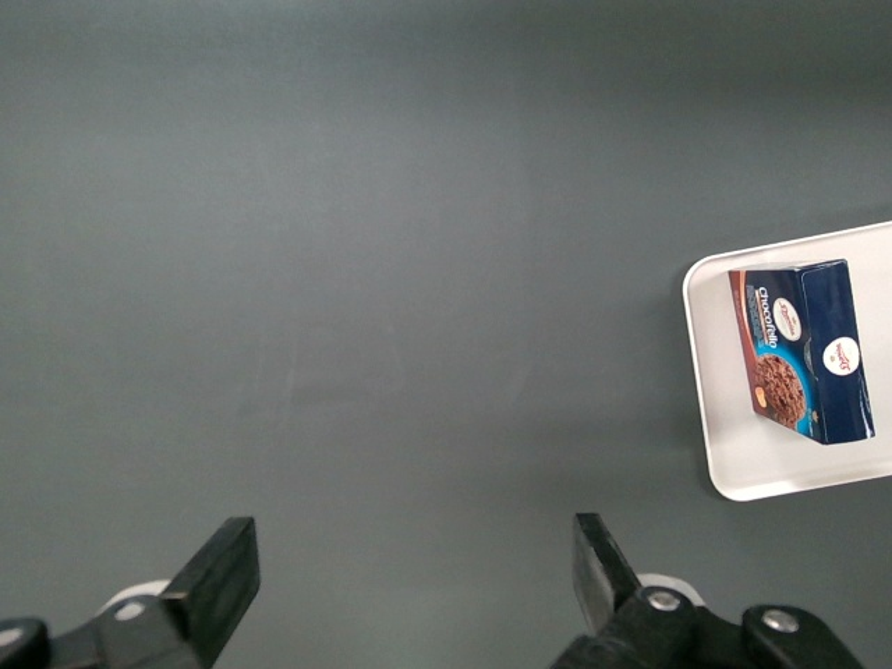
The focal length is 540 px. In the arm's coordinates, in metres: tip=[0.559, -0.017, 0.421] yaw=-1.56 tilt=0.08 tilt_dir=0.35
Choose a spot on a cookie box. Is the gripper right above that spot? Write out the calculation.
Cookie box: at (807, 350)
Going straight down, the gripper lands at: (447, 356)
Offset right in the picture ≈ 0.306 m
Offset up in the picture ≈ 0.017 m
Picture right, in the arm's axes = (cos(yaw), sin(yaw)) = (cos(-1.56), sin(-1.56)) = (0.011, -1.000)
Picture up, in the arm's axes = (-sin(yaw), cos(yaw)) = (1.000, 0.011)
Move = offset right * picture right + offset up * picture up = 0.306 * (0.011, -1.000) + 0.017 * (1.000, 0.011) = (0.020, -0.306) m
Target = tip + move = (0.559, -0.017) + (0.020, -0.306) = (0.579, -0.323) m
Distance to move = sqrt(0.020^2 + (-0.306)^2) = 0.307 m
Lined up (within 0.02 m)? 0.307 >= 0.02, so no
